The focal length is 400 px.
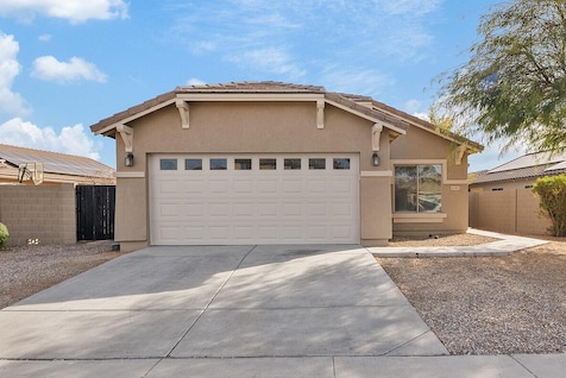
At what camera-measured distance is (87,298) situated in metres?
5.88

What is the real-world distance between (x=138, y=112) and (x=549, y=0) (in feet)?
31.7

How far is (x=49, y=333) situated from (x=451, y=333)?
4.61 m

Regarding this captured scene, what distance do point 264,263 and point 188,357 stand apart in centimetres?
437

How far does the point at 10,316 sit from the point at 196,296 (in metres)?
2.46

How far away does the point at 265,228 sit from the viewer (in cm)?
1073

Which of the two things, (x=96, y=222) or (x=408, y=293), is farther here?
(x=96, y=222)

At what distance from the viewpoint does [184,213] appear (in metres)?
10.7

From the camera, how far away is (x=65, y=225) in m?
12.0

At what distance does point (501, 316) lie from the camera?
5018 mm

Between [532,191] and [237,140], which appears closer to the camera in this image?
[237,140]

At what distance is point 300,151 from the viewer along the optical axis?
10.7 metres

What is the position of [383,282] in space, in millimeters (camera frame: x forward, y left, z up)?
(6684, -1672, -1563)

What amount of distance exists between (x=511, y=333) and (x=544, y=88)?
19.9 feet

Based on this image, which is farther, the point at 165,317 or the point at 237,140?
the point at 237,140

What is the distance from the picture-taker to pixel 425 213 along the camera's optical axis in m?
13.8

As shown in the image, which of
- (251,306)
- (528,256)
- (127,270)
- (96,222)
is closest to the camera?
(251,306)

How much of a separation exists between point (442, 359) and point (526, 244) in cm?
877

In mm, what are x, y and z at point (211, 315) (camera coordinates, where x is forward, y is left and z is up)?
(5109, 942, -1652)

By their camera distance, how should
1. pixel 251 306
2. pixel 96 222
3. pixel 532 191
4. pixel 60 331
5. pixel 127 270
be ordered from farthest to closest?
pixel 532 191, pixel 96 222, pixel 127 270, pixel 251 306, pixel 60 331

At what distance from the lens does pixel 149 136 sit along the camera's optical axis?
419 inches

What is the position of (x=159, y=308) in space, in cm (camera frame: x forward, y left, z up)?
(543, 172, -166)

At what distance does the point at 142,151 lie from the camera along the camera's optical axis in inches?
416
